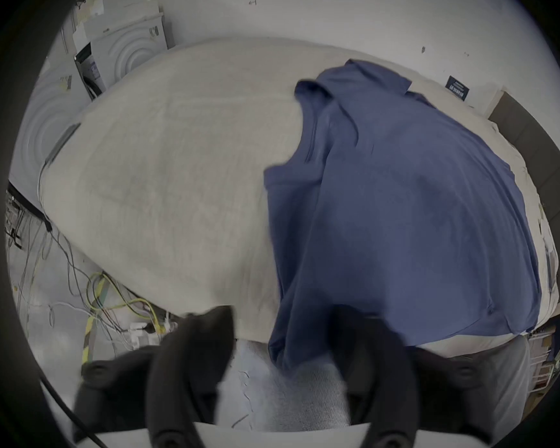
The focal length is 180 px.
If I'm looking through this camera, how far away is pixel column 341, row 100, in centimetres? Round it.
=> around 22 cm
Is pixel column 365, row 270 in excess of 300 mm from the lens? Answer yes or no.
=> no
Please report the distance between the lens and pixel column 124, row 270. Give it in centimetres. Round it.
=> around 14 cm
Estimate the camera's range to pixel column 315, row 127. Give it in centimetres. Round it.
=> around 19 cm
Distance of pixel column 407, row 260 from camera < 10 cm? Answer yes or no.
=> no
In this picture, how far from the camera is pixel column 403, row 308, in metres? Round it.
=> around 0.13 m
